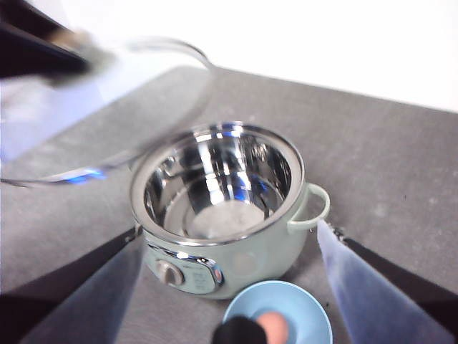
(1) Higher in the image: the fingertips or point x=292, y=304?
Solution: The fingertips
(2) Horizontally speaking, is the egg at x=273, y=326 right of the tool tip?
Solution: Yes
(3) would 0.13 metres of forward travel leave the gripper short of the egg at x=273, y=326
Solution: Yes
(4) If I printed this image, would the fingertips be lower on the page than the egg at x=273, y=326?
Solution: No
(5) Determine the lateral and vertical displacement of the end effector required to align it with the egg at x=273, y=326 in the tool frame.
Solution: Right 0.045 metres and down 0.231 metres
